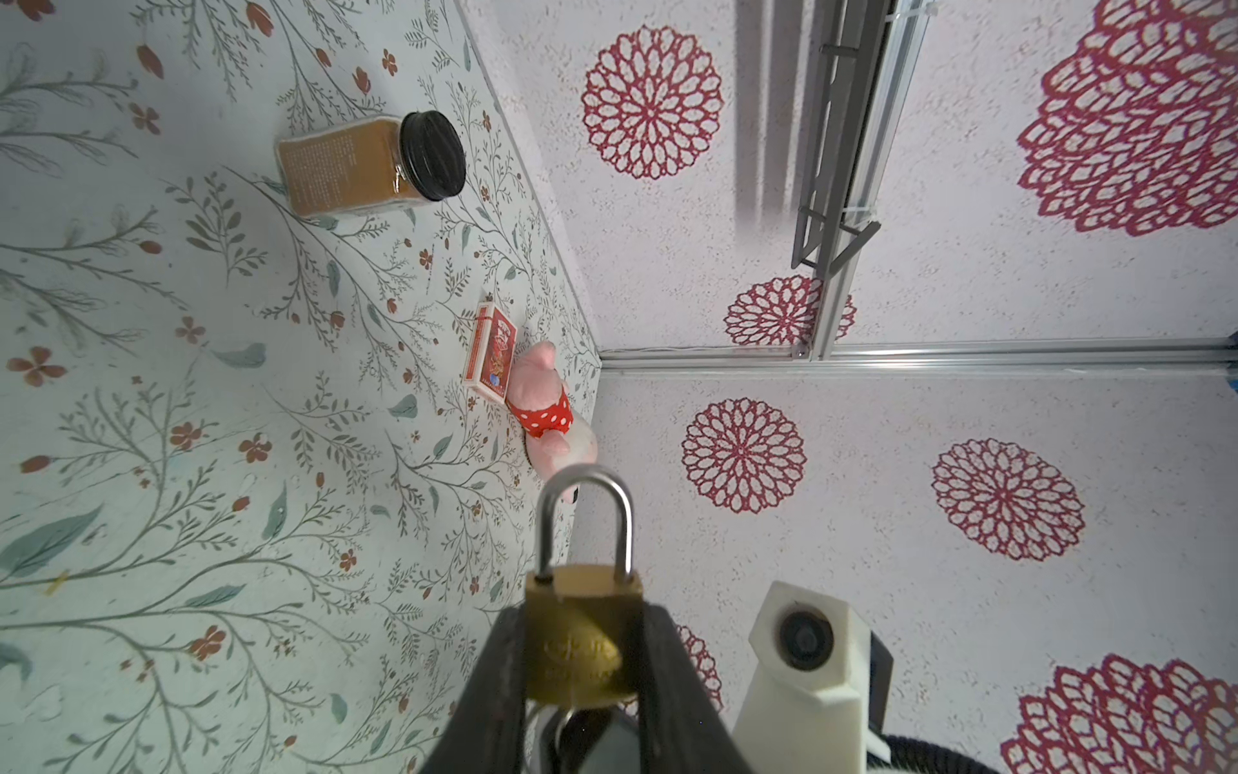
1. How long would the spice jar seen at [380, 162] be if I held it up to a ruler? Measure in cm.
about 10.7 cm
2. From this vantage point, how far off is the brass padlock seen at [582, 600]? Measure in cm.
about 8.8 cm
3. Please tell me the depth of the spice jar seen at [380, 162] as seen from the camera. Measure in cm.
about 23.9 cm
